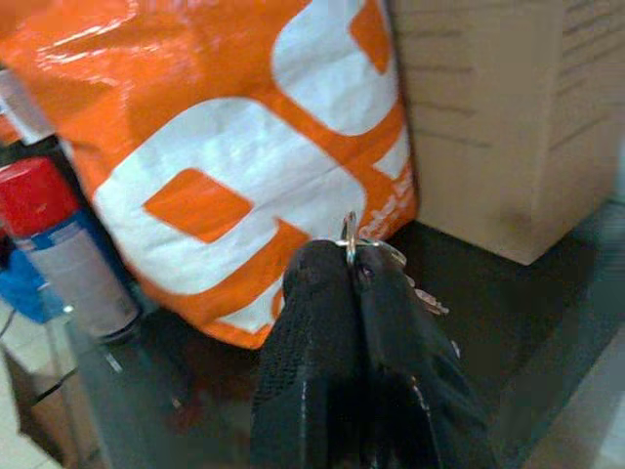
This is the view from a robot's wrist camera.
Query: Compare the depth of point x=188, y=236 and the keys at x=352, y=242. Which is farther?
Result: Point x=188, y=236.
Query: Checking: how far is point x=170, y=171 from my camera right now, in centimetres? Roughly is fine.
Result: About 29 cm.
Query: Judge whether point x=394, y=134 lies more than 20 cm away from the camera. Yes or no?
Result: Yes.
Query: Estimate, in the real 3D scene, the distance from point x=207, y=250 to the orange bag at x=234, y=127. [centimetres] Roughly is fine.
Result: About 10 cm.
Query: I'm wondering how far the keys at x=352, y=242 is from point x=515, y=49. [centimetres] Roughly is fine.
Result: About 29 cm.
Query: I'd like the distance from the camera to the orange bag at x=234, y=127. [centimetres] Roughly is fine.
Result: About 29 cm.
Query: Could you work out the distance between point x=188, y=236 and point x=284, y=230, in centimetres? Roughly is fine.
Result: About 8 cm.
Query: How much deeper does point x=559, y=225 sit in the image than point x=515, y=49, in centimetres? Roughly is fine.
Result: About 10 cm.
